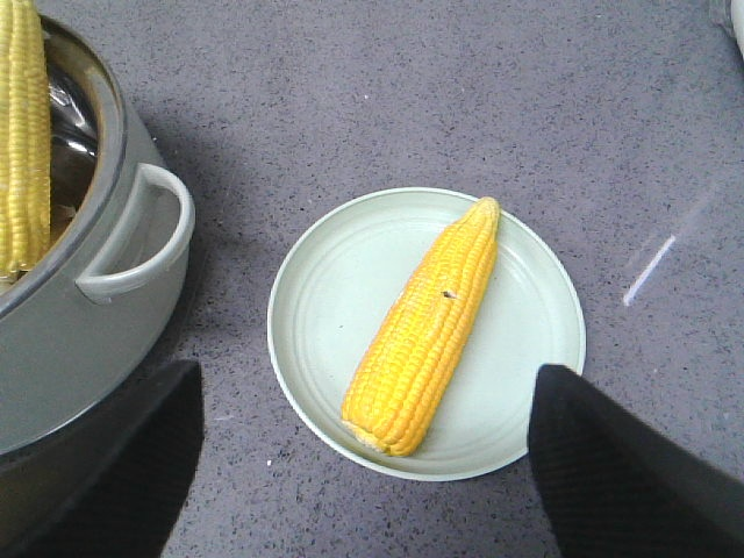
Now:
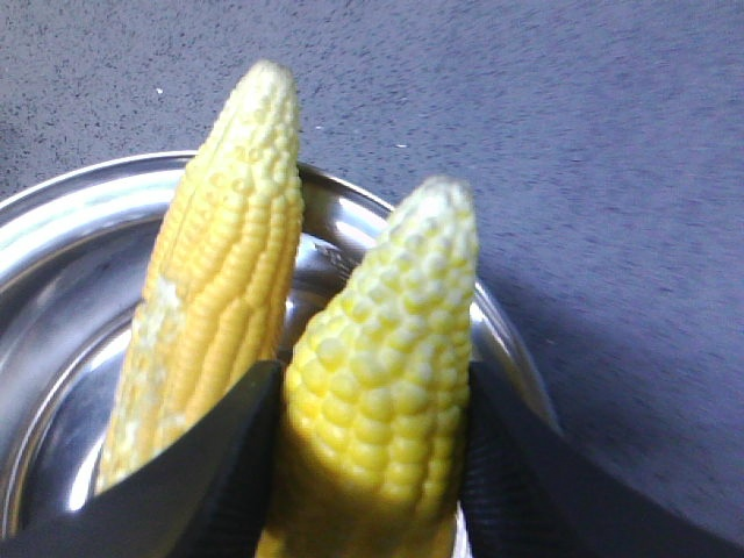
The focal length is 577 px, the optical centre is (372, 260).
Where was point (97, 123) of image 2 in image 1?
out of view
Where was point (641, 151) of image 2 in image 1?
[248, 39]
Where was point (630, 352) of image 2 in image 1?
[260, 140]
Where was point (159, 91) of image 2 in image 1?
out of view
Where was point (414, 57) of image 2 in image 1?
[86, 20]
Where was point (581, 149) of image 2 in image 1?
[210, 45]
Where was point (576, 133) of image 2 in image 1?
[205, 38]
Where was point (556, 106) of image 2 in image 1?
[189, 26]
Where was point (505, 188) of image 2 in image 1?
[163, 76]
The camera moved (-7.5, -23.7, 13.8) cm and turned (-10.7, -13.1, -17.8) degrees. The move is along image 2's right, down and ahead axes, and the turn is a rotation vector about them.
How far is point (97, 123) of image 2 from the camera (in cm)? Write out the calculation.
In image 1: out of view, so can't triangulate
Estimated depth ≈ 37.4 cm
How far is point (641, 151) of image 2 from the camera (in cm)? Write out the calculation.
In image 1: (248, 39)
Lens distortion: small
With the camera's turn undone = (248, 39) rotated by (10.7, 13.1, 17.8) degrees = (472, -101)
Parallax in y = -101 − 151 = -252 px
Pixels from centre = -101 − 260 = -361 px
Depth = (focal length × move down − pixels from centre × move ahead) / parallax = (577 × (-23.7) − (-361) × 13.8) / (-252) = (-13674.9 − (-4981.8)) / (-252) = -8693.1 / (-252) = 34.5 cm
